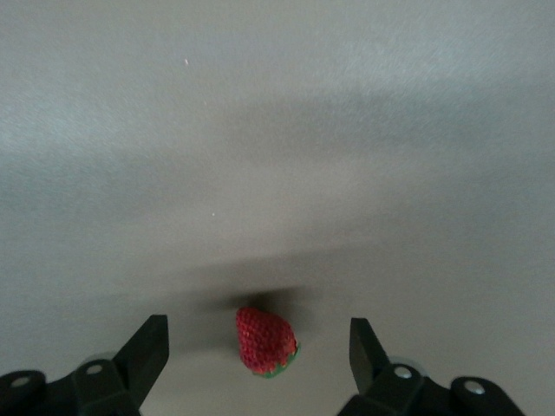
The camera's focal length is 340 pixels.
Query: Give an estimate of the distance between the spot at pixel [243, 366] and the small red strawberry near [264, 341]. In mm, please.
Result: 37
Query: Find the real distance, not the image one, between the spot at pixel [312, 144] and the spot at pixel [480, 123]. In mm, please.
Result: 91
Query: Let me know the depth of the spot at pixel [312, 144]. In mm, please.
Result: 170
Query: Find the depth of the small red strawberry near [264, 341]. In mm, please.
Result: 171
